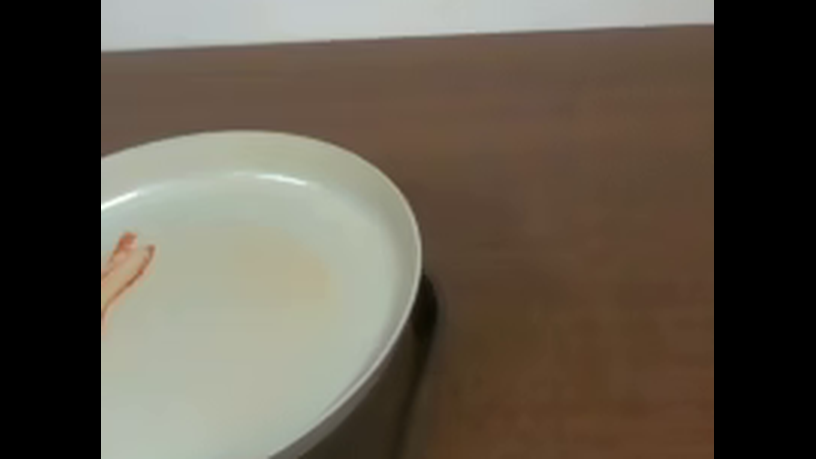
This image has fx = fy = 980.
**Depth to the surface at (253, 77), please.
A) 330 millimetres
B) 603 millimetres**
B)

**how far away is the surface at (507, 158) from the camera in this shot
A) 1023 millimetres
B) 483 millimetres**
B)

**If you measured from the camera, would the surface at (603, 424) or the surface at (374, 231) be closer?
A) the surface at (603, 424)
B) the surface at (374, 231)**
A)

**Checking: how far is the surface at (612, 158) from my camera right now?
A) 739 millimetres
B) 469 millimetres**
B)

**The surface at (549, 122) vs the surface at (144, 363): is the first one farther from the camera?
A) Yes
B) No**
A)

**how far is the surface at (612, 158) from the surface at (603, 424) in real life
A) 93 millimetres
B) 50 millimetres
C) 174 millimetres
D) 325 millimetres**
C)

